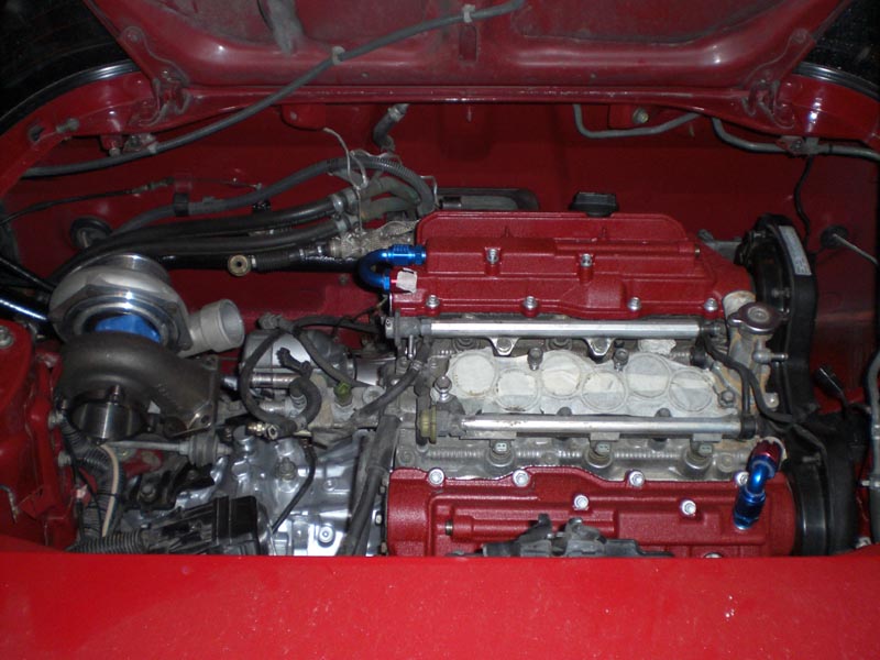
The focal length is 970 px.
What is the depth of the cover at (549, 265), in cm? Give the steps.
Edge pixels: (392, 274), (748, 274)
True size ≈ 41.3 cm
Size in pixels = 748 − 392 = 356 px
Distance = focal length × true size ÷ size in pixels = 970 × 41.3 ÷ 356 = 112.5 cm
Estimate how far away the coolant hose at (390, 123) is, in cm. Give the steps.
Edge pixels: (398, 103), (382, 152)
True size ≈ 6.5 cm
Size in pixels = √((398 − 382)² + (152 − 103)²) = 52 px
Distance = focal length × true size ÷ size in pixels = 970 × 6.5 ÷ 52 = 121.2 cm
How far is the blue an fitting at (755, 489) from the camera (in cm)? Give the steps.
Edge pixels: (771, 439), (741, 530)
True size ≈ 9.1 cm
Size in pixels = √((771 − 741)² + (530 − 439)²) = 96 px
Distance = focal length × true size ÷ size in pixels = 970 × 9.1 ÷ 96 = 91.9 cm
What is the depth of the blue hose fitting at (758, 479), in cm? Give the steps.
Edge pixels: (773, 439), (738, 528)
True size ≈ 9.2 cm
Size in pixels = √((773 − 738)² + (528 − 439)²) = 96 px
Distance = focal length × true size ÷ size in pixels = 970 × 9.2 ÷ 96 = 93.0 cm
